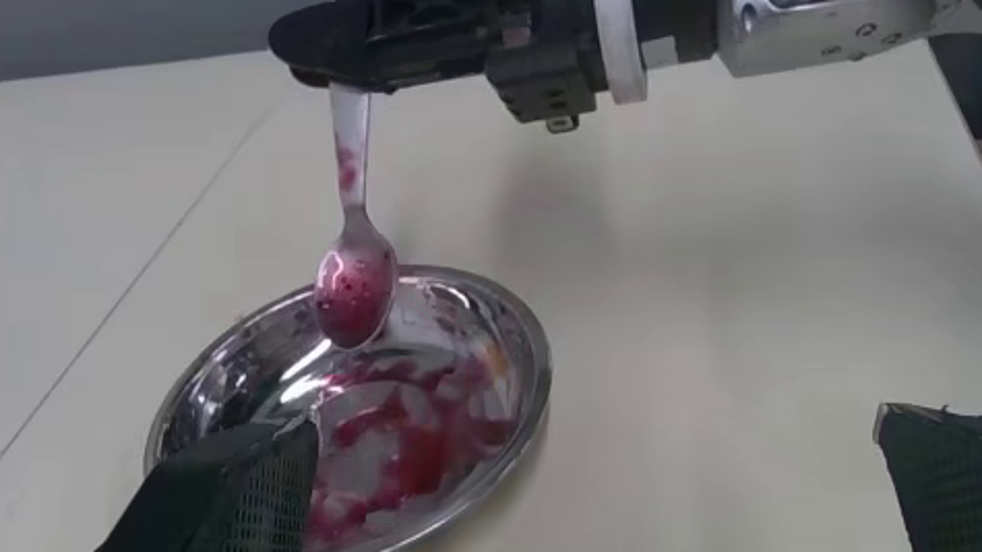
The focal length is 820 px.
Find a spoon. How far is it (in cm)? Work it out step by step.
Pixel: (358, 269)
Edge pixels: (349, 348), (370, 97)
Size in the image = √((370 - 349)² + (348 - 97)²) = 252 px
Physical size ≈ 8.7 cm
Distance from the camera = focal length · physical size / size in the image = 820 · 8.7 / 252 = 28.3 cm
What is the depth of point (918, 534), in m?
0.093
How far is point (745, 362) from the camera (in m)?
0.292
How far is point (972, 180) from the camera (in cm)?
35.1
